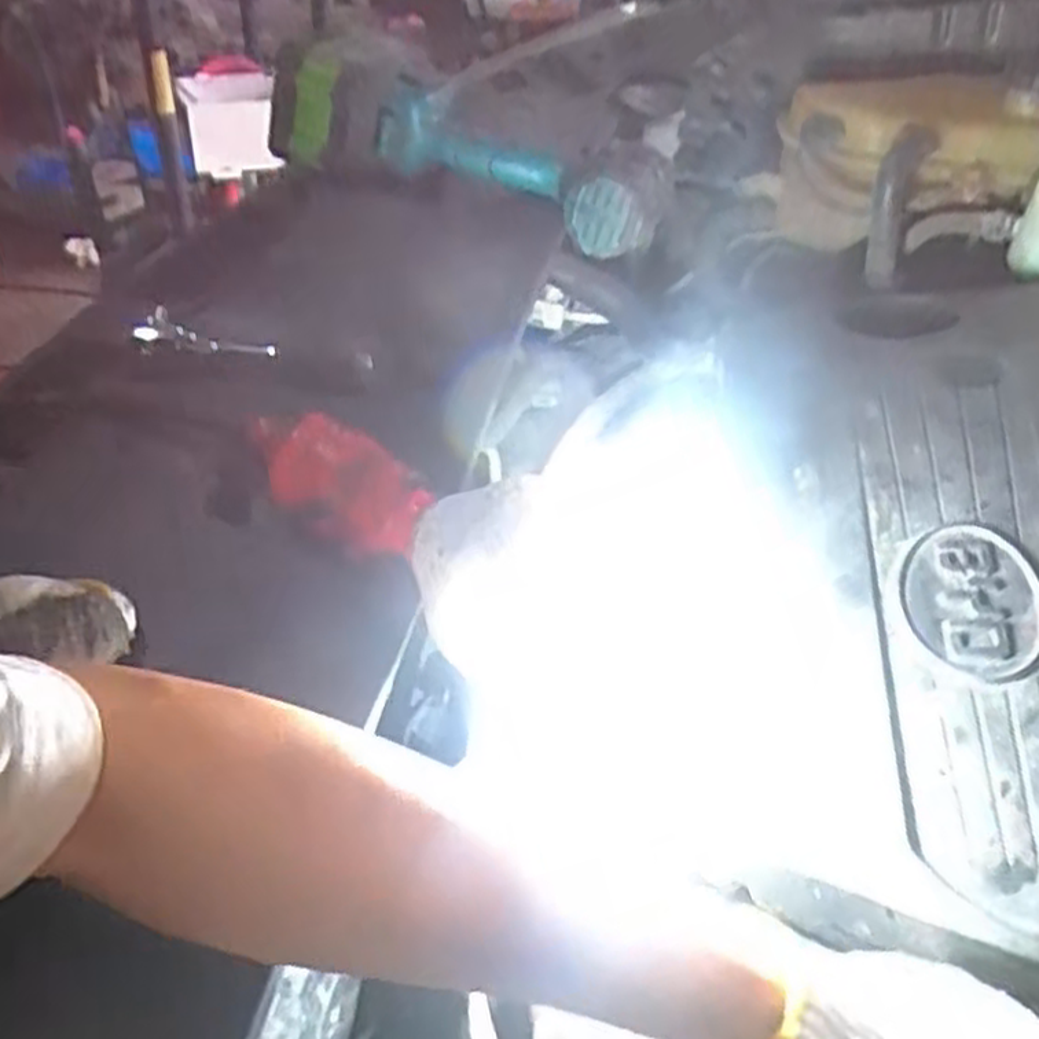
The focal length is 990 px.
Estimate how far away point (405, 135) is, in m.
0.62
